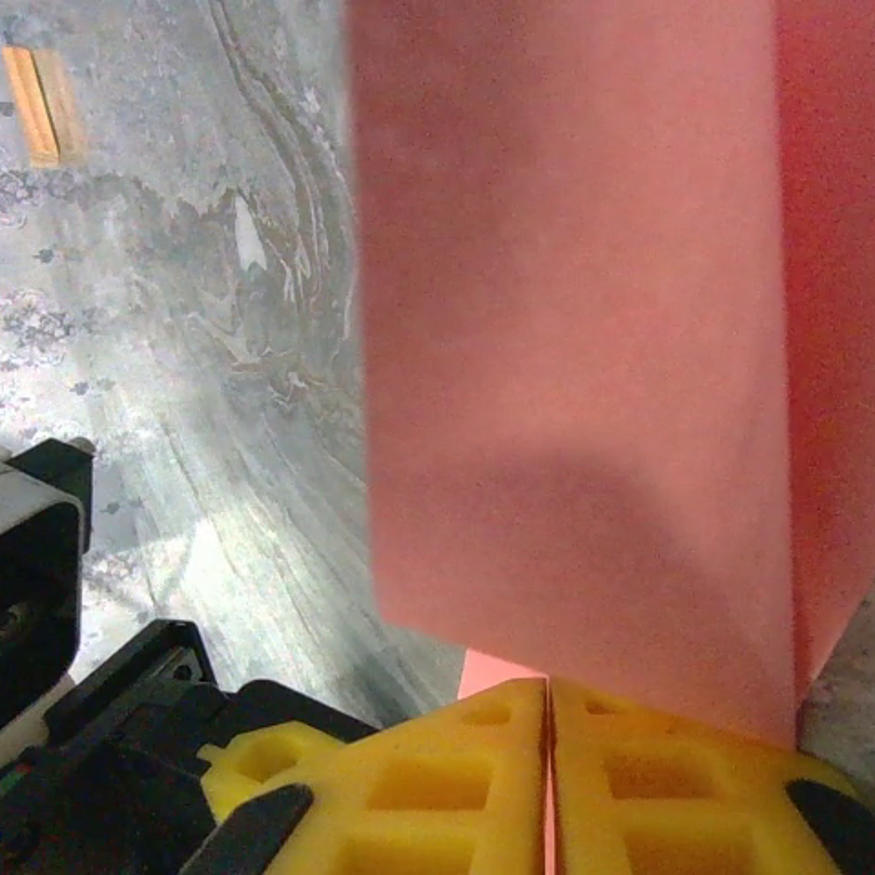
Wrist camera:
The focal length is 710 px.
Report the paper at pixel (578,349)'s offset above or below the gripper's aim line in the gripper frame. 4.7cm up
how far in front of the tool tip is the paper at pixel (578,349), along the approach Approx. 0.8cm
